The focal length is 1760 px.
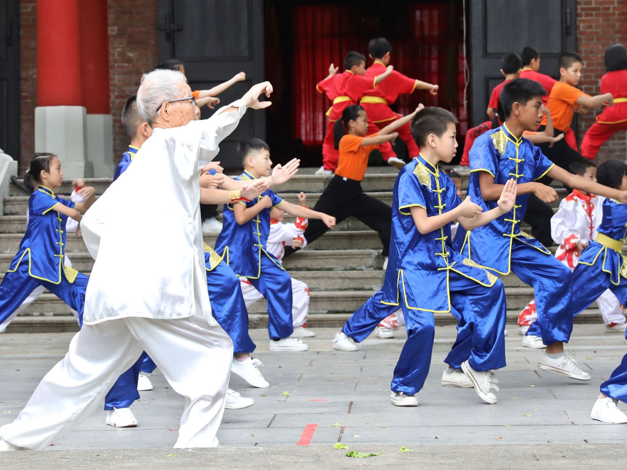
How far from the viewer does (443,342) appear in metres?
14.3

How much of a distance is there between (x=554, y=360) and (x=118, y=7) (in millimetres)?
16077

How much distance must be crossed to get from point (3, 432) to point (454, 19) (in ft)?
77.2

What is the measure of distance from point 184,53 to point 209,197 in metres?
14.0

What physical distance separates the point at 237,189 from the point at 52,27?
12705 millimetres

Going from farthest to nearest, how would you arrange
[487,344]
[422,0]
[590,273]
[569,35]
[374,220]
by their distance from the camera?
1. [422,0]
2. [569,35]
3. [374,220]
4. [590,273]
5. [487,344]

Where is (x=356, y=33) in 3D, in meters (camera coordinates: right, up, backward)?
(0.75, 3.53, -30.90)

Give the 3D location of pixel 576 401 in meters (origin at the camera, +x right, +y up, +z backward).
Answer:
(1.43, -0.91, -9.61)

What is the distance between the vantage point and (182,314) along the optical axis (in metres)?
6.84

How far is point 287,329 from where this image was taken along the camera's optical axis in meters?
13.3

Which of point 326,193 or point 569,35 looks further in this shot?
point 569,35

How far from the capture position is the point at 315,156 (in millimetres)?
31610

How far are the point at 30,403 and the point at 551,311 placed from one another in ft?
14.3

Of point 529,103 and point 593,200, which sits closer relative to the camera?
point 529,103

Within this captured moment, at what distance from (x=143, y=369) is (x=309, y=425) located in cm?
262

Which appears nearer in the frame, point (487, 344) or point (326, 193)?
point (487, 344)

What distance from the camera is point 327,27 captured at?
30971 mm

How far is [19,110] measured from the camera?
25782mm

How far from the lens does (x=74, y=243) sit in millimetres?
18279

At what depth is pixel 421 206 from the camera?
961 centimetres

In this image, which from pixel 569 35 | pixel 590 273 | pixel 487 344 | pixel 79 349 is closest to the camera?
pixel 79 349

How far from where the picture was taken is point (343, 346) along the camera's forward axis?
1335 centimetres

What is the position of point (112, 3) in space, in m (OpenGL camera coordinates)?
(-2.93, 3.38, -25.67)
